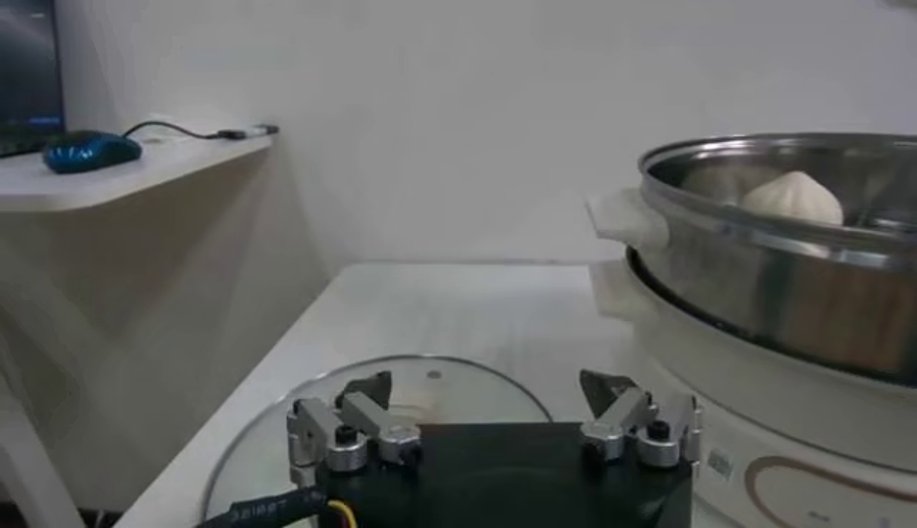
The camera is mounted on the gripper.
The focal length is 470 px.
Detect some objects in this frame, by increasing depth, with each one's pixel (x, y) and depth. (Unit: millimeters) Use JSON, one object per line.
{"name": "metal steamer pot", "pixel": [844, 299], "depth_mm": 220}
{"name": "white electric cooker", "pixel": [788, 442], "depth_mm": 265}
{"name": "white steamed bun", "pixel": [797, 194], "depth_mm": 369}
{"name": "glass pot lid", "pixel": [424, 389], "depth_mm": 448}
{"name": "blue computer mouse", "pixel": [78, 151], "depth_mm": 470}

